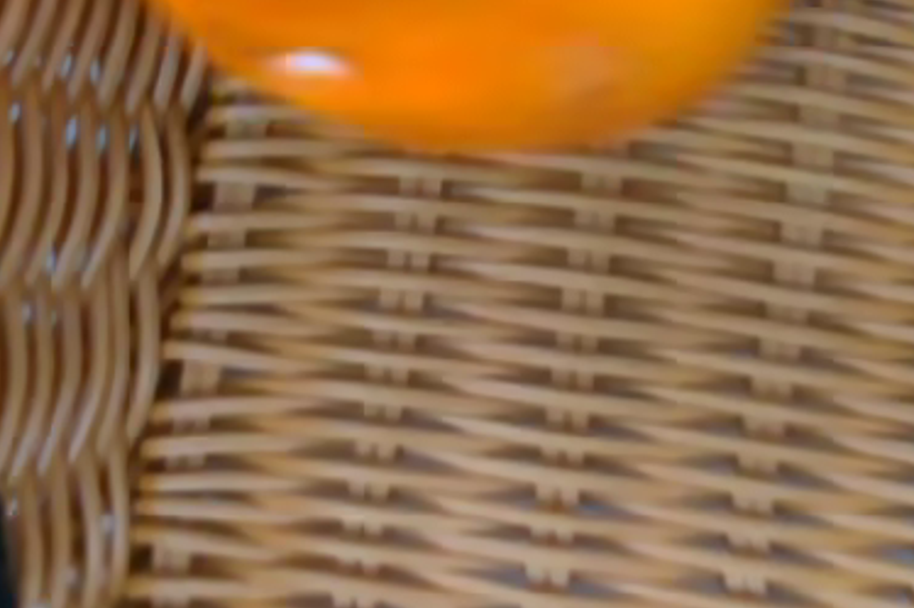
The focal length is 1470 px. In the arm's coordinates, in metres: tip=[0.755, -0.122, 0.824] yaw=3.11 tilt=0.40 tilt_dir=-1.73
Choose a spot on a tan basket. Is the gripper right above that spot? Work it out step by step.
Tan basket: at (392, 528)
Where the gripper would land: (509, 391)
Error right in the picture ≈ -0.016 m
Error up in the picture ≈ -0.021 m
Picture right, in the arm's axes = (cos(yaw), sin(yaw)) = (cos(3.11), sin(3.11)) = (-1.000, 0.032)
Picture up, in the arm's axes = (-sin(yaw), cos(yaw)) = (-0.032, -1.000)
Move = error right × picture right + error up × picture up = -0.016 × (-1.000, 0.032) + (-0.021) × (-0.032, -1.000) = (0.017, 0.020) m
New position = tip + move = (0.755, -0.122) + (0.017, 0.020) = (0.772, -0.102) m
Distance to move = √(0.017² + 0.020²) = 0.026 m
Lined up (within 0.02 m)? 0.026 ≥ 0.02, so no
